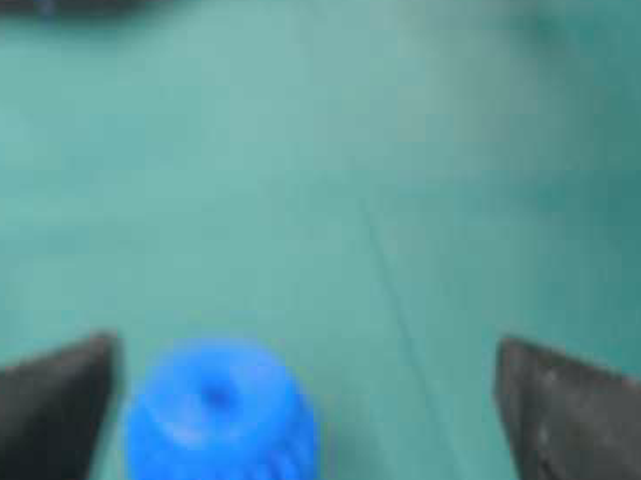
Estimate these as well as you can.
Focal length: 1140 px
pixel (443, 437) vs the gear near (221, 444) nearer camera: gear near (221, 444)
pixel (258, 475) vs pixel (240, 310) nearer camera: pixel (258, 475)
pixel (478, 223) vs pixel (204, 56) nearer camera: pixel (478, 223)
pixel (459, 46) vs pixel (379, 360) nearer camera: pixel (379, 360)
